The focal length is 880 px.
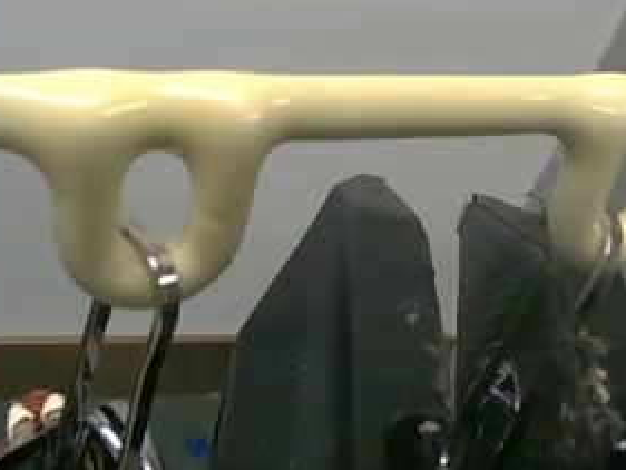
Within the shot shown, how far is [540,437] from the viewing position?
0.070m

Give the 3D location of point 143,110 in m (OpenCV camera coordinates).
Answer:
(-0.013, -0.010, 0.070)

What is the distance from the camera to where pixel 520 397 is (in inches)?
2.87

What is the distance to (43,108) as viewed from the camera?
6.8 cm

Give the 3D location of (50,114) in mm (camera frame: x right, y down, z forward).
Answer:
(-20, -9, 68)

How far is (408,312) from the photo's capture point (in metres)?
0.072

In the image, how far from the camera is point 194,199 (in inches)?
2.98

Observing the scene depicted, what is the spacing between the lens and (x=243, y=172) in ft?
0.241

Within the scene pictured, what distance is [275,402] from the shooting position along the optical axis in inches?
2.69

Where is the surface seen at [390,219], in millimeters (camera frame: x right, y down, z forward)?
(7, -2, 84)

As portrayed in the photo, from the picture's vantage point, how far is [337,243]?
81 mm

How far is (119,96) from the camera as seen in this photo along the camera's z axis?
0.070 metres
